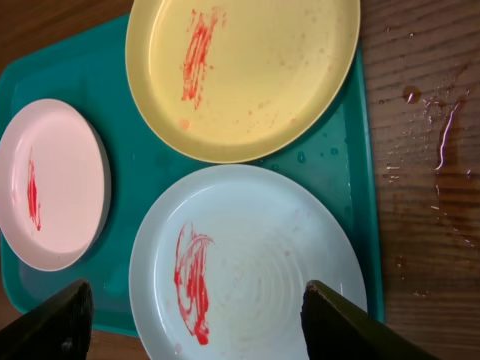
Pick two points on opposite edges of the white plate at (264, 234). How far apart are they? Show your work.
Real size: about 17.8 cm
Opposite edges: (131, 262), (357, 262)
Apparent size = 357 - 131 = 226 px
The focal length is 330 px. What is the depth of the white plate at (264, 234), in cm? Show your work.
Depth = focal length * real size / apparent size = 330 * 17.8 / 226 = 26.0 cm
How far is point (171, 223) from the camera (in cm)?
28.3
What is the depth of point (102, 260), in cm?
33.6
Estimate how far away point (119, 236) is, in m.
0.325
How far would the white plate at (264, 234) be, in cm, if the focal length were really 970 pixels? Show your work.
Depth = focal length * real size / apparent size = 970 * 17.8 / 226 = 76.4 cm
